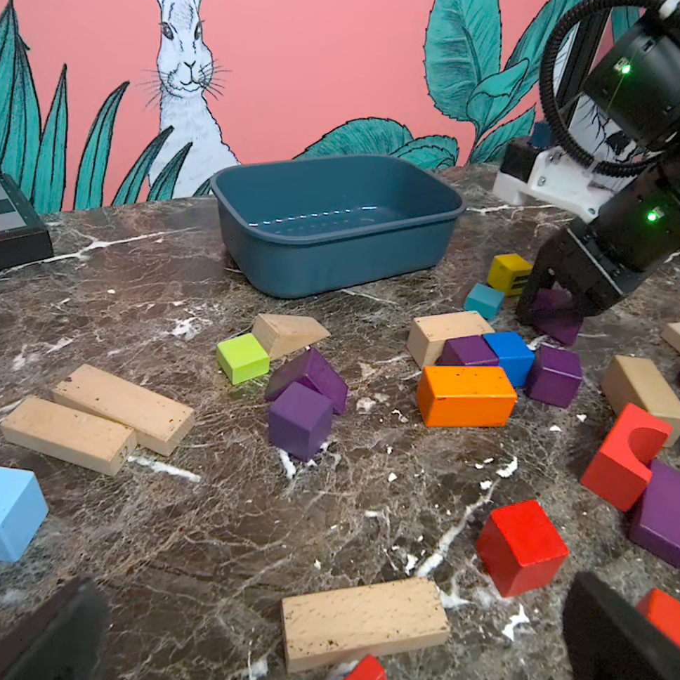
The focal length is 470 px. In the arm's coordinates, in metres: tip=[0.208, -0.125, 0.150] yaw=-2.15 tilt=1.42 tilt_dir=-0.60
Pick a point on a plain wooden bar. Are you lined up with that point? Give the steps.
Plain wooden bar: at (364, 623)
Where the gripper would land if lowered straight down: below the picture
Error right in the picture ≈ 0.028 m
Error up in the picture ≈ 0.053 m
Picture right, in the arm's axes = (cos(yaw), sin(yaw)) = (cos(-2.15), sin(-2.15)) = (-0.547, -0.837)
Picture up, in the arm's axes = (-sin(yaw), cos(yaw)) = (0.837, -0.547)
Move = error right · picture right + error up · picture up = 0.028 · (-0.547, -0.837) + 0.053 · (0.837, -0.547) = (0.029, -0.052) m
New position = tip + move = (0.208, -0.125) + (0.029, -0.052) = (0.237, -0.177) m
Distance to move = √(0.029² + (-0.052)²) = 0.060 m
Lined up (within 0.02 m)? 0.060 ≥ 0.02, so no
